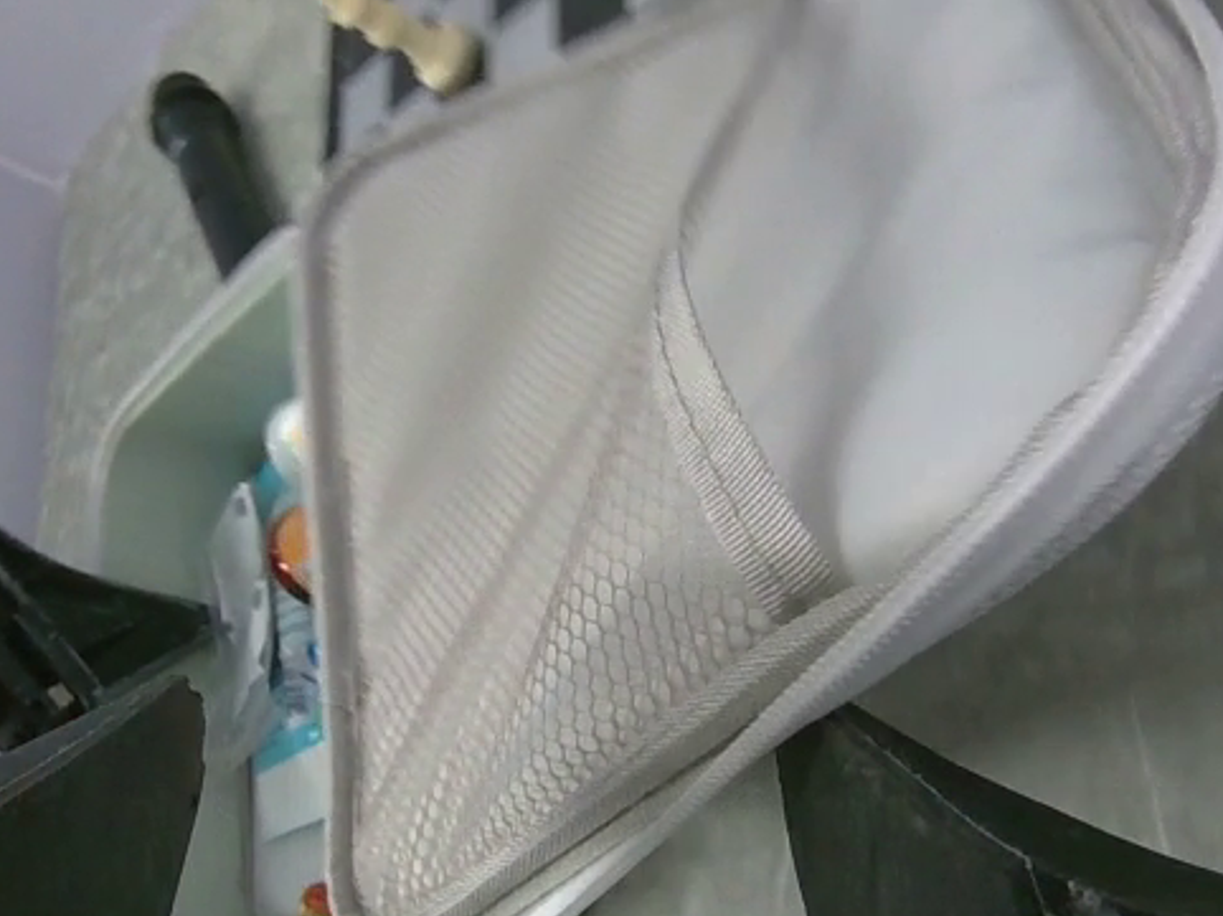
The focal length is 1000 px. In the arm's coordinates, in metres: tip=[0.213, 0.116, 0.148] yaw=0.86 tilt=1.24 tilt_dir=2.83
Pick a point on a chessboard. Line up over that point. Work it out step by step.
Chessboard: at (523, 19)
Going straight down, the gripper lands at: (645, 710)
Offset right in the image: about -0.129 m
Offset up in the image: about 0.261 m
Image right, in the arm's axes = (cos(yaw), sin(yaw)) = (cos(0.86), sin(0.86)) = (0.652, 0.758)
Image up, in the arm's axes = (-sin(yaw), cos(yaw)) = (-0.758, 0.652)
Move = offset right * image right + offset up * image up = -0.129 * (0.652, 0.758) + 0.261 * (-0.758, 0.652) = (-0.282, 0.072) m
Goal = tip + move = (0.213, 0.116) + (-0.282, 0.072) = (-0.069, 0.188) m
Length of the move = sqrt((-0.282)^2 + 0.072^2) = 0.291 m
Lined up before moving (within 0.02 m)? 0.291 >= 0.02, so no
